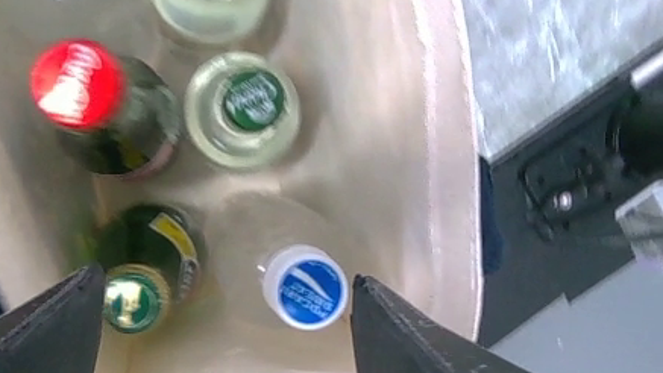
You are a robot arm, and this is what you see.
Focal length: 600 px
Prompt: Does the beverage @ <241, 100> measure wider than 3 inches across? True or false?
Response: false

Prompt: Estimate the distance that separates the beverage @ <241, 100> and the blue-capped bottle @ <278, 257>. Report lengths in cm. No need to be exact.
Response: ~7 centimetres

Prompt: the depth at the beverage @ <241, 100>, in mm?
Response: ~255 millimetres

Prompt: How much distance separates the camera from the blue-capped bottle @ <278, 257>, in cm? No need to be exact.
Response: ~24 centimetres

